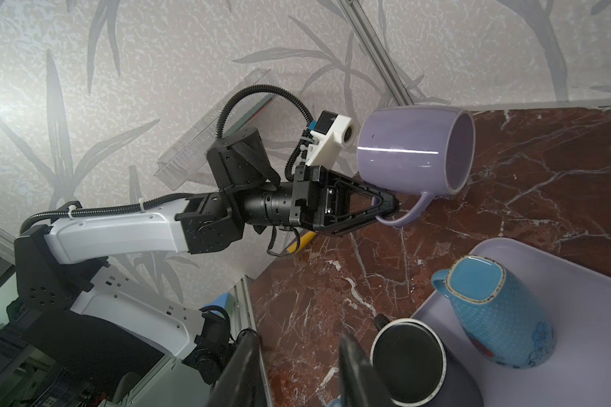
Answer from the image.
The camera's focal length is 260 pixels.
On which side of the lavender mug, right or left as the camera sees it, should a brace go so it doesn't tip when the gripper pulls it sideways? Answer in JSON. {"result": "left"}
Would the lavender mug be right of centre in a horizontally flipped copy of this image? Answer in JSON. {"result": "no"}
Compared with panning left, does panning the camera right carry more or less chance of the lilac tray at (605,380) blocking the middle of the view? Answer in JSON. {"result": "more"}
